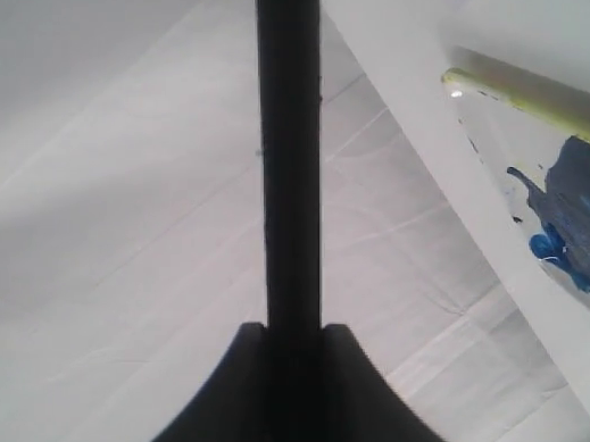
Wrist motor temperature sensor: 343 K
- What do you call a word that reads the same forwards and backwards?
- It is called a palindrome.
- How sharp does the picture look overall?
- Rather soft and grainy
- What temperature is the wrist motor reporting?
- The wrist motor is reporting 343 K.
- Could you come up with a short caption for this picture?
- Wrist view over a creased white sheet
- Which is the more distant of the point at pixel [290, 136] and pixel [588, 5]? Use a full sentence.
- From the camera's viewpoint, the farther of the point at pixel [290, 136] and pixel [588, 5] is pixel [588, 5].
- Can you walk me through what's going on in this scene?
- A dark, silhouetted shape runs down the middle of the view and widens at the bottom, over a pale, creased surface. On the right is a white-edged object with a yellow strip and dark grey-blue and bright blue smears that look like paint.
